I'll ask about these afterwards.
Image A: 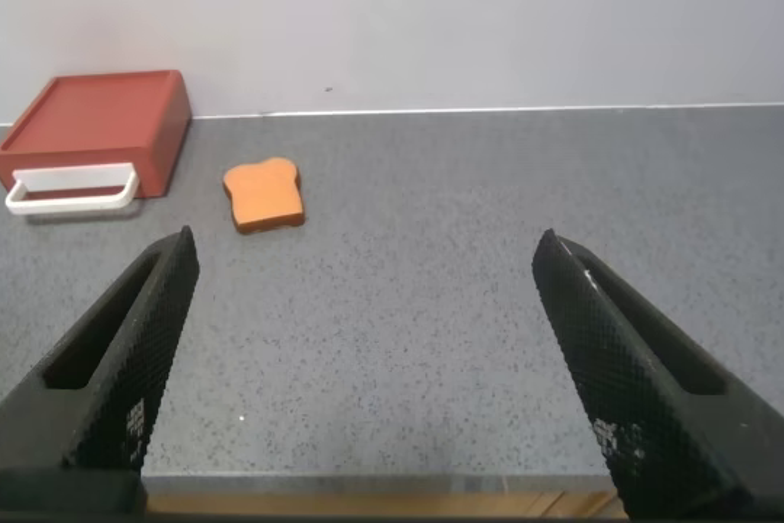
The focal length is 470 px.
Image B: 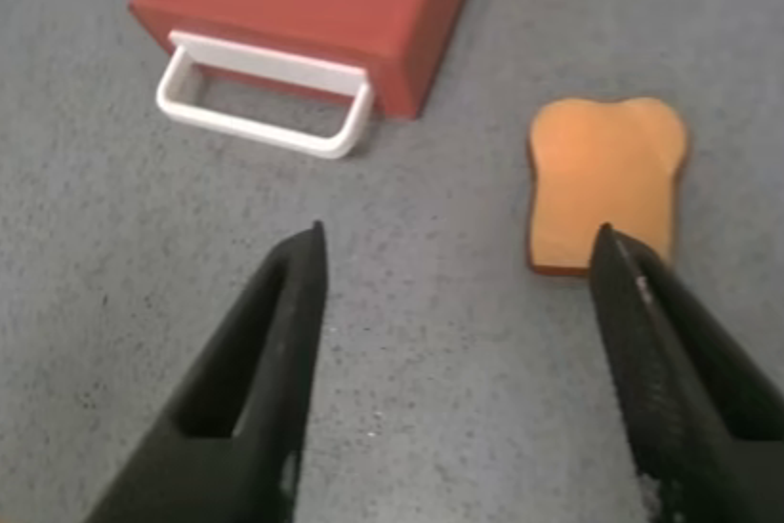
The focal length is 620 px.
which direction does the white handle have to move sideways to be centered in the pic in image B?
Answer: Right
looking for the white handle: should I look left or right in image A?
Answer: Left
